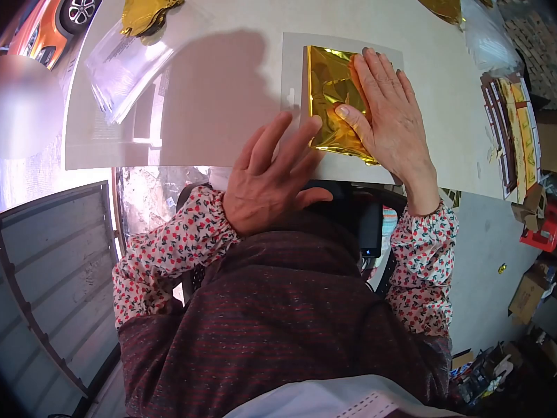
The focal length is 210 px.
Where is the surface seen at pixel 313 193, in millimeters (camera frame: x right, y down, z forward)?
(38, -17, 237)

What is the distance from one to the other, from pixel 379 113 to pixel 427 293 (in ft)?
0.84

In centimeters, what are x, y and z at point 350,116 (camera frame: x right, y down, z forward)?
(7.9, -10.3, 21.1)

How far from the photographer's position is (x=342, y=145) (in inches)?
8.97

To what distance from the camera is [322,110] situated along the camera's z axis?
0.21 metres

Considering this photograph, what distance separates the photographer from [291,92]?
226 millimetres

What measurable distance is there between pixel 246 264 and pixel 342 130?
0.751 feet

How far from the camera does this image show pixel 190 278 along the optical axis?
439 millimetres

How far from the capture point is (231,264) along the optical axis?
0.33 metres

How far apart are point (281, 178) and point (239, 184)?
49mm

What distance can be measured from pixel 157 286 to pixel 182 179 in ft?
3.03

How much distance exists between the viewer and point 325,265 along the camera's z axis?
32.1 cm

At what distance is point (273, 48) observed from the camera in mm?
210

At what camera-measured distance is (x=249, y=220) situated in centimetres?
23.4

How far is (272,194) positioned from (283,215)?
0.17 m

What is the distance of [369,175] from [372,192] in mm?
359

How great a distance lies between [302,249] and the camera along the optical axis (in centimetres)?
32.2

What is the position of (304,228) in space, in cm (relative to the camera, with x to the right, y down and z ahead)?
(4.9, 3.5, 39.1)
